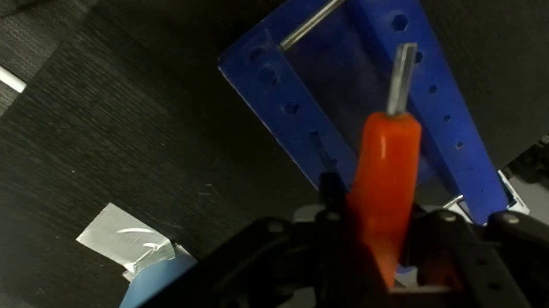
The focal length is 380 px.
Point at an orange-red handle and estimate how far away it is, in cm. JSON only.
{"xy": [384, 184], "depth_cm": 13.5}
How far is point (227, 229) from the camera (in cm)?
33.8
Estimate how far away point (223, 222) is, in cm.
33.3
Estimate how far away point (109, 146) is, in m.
0.286
